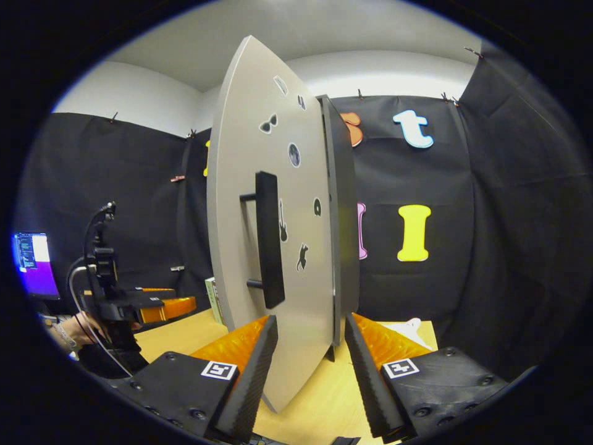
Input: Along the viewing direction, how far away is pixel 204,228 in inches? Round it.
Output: ~43 in
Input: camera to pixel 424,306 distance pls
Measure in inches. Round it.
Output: ~33 in
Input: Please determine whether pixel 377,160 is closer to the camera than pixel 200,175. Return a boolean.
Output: True
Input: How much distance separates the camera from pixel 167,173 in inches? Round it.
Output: ~43 in
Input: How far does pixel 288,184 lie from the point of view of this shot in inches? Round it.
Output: ~11 in
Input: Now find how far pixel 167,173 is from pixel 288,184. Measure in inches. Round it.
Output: ~48 in
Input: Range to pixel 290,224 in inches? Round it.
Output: ~11 in
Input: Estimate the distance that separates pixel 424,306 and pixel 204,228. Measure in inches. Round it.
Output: ~54 in
